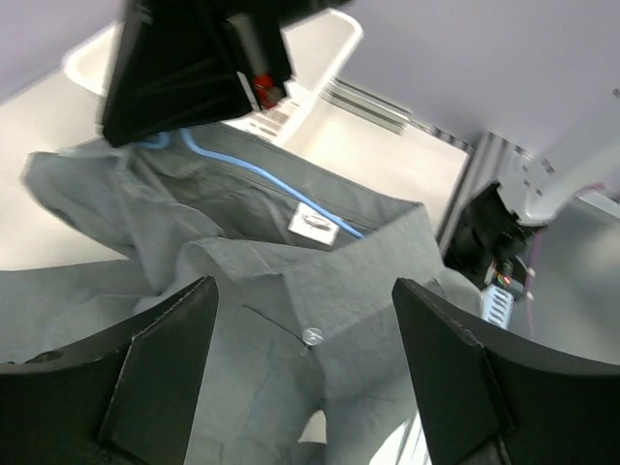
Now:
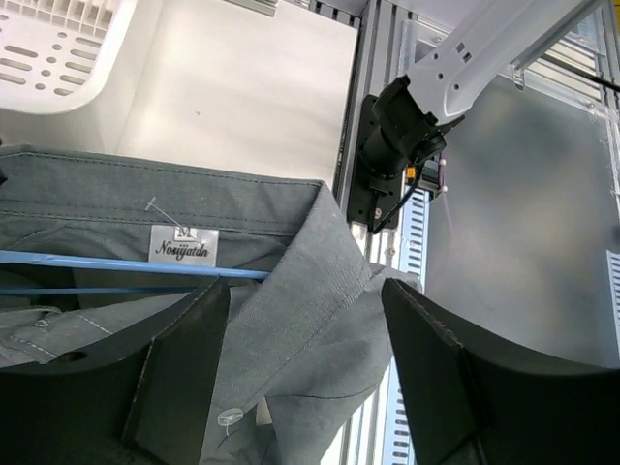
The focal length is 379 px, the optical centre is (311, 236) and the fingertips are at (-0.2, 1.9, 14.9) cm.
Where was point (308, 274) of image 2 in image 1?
[382, 253]
